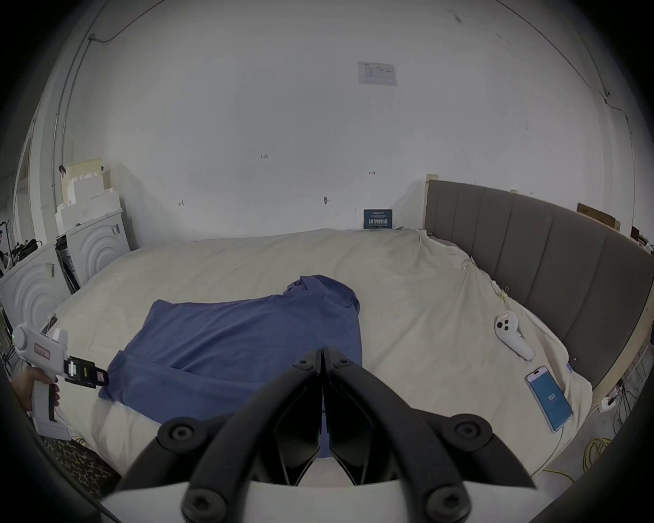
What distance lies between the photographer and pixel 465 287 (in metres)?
0.49

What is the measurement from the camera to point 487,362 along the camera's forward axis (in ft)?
0.93

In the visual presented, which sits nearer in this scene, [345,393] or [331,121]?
[345,393]

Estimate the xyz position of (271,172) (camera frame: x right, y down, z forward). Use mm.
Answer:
(-314, -505, 1051)

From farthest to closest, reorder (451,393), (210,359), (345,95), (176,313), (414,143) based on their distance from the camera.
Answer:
(414,143)
(345,95)
(176,313)
(210,359)
(451,393)

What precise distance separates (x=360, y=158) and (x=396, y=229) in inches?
17.75

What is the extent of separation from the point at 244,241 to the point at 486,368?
1120mm

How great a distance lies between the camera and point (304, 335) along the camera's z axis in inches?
15.86

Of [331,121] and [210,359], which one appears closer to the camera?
[210,359]

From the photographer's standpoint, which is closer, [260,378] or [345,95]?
[260,378]

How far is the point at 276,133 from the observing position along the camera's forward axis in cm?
95.9

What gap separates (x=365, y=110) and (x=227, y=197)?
3.137 feet

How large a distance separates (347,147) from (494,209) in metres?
0.81

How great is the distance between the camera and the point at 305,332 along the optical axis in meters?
0.41

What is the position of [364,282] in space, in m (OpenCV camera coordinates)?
(0.113, 0.061, 0.590)

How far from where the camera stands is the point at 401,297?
503 millimetres

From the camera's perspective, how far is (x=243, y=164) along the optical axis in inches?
40.36

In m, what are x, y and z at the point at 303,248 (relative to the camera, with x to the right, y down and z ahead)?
(-0.103, -0.057, 0.872)

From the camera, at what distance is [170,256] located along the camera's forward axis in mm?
865

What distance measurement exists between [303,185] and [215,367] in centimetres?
100.1

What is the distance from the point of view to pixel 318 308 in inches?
17.75

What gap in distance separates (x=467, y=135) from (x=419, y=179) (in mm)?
501

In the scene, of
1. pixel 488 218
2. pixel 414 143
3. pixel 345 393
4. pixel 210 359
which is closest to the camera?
pixel 345 393
